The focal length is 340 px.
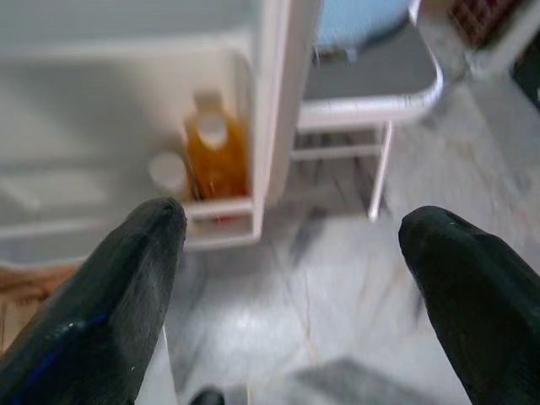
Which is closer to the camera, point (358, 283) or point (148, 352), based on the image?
point (148, 352)

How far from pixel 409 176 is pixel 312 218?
0.291 m

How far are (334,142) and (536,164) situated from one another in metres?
0.571

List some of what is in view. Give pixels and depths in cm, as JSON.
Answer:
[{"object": "small white stool", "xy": [371, 85], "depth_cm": 47.0}]

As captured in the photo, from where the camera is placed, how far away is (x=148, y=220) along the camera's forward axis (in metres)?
0.078

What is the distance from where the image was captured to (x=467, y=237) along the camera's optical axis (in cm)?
7.6

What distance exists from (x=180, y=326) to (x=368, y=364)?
1.324ft

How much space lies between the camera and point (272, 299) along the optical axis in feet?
2.488

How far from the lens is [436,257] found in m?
0.082

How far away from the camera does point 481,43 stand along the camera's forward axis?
3.569 feet

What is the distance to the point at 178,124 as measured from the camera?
362 millimetres

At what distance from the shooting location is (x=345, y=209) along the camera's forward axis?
2.813ft

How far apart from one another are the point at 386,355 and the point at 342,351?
0.304ft

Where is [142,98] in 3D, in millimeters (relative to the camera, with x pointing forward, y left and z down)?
(327, 123, -97)

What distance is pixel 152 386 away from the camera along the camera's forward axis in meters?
0.673

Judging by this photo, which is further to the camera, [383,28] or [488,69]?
[488,69]

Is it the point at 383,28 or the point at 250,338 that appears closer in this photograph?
the point at 383,28

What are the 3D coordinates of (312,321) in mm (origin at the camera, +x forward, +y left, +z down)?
(746, -93, 266)
